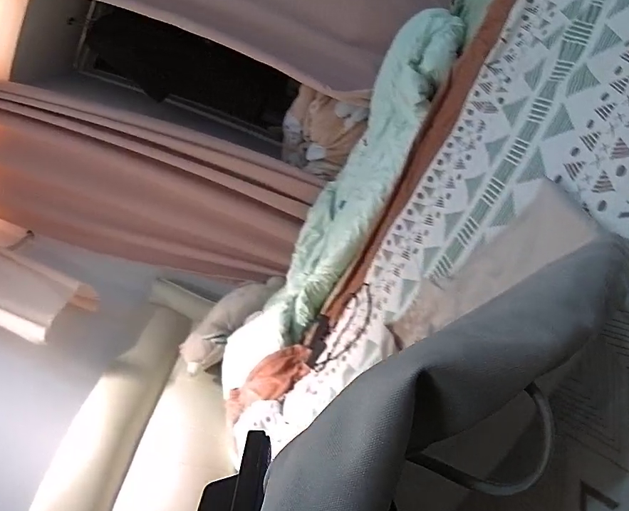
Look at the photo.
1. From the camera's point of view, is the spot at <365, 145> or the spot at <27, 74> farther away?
the spot at <27, 74>
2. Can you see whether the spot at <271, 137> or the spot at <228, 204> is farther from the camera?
the spot at <271, 137>
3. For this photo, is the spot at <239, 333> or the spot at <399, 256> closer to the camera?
the spot at <399, 256>
